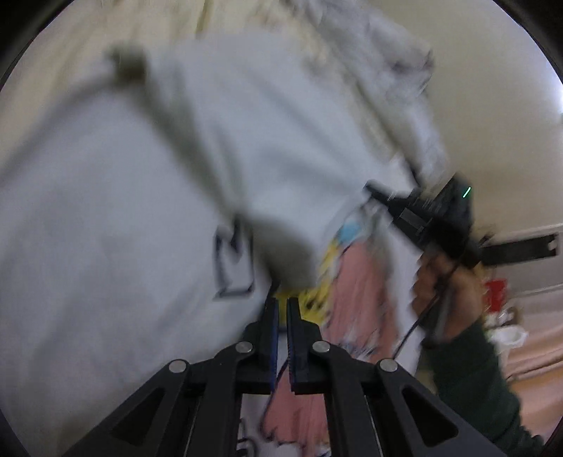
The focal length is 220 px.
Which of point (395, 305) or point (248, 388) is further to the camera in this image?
point (395, 305)

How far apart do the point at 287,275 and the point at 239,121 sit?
106 millimetres

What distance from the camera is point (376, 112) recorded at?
420mm

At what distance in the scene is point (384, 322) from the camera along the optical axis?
10.18 inches

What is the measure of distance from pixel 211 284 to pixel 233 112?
0.364 ft

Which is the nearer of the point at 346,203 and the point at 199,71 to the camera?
the point at 199,71

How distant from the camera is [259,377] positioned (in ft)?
0.222

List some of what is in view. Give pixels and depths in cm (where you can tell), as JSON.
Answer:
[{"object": "white T-shirt", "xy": [116, 225], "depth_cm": 6.5}, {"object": "dark green sleeve", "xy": [486, 380]}]

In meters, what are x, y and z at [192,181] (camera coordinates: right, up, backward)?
(-0.043, 0.031, -0.096)

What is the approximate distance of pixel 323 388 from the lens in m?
0.066

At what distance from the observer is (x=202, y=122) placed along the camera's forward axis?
0.338 feet

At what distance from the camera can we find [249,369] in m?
0.071

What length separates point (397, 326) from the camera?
0.305 metres

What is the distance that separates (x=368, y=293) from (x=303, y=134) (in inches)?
7.30

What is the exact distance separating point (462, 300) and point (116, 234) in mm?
304

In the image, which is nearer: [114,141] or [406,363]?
[114,141]

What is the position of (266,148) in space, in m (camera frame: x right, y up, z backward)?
(-0.011, 0.068, -0.141)

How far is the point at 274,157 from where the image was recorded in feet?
0.483
